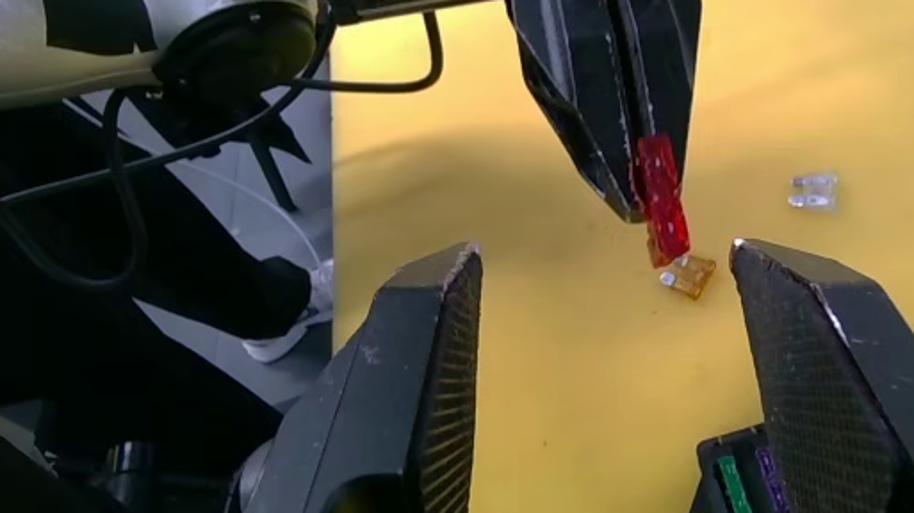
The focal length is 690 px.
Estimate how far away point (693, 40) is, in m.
0.127
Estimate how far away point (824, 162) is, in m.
0.286
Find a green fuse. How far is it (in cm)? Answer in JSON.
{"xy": [731, 476], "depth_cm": 21.4}
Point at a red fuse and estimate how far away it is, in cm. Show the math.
Position in the image: (656, 171)
Edge pixels: (647, 138), (672, 260)
Apparent span = √((672 - 647)² + (260 - 138)²) = 125 px
True span ≈ 2.1 cm
Distance = focal length × true span / apparent span = 690 × 2.1 / 125 = 11.6 cm
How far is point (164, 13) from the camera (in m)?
0.265
